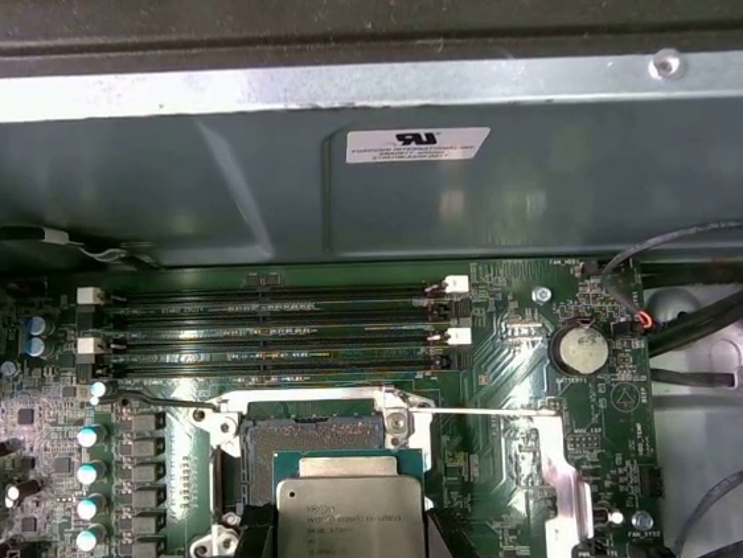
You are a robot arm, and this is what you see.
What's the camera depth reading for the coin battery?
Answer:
21.4 cm.
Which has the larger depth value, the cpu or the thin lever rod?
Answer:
The thin lever rod.
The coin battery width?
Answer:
2.4 cm.
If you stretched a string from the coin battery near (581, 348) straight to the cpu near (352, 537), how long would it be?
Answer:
12.9 cm.
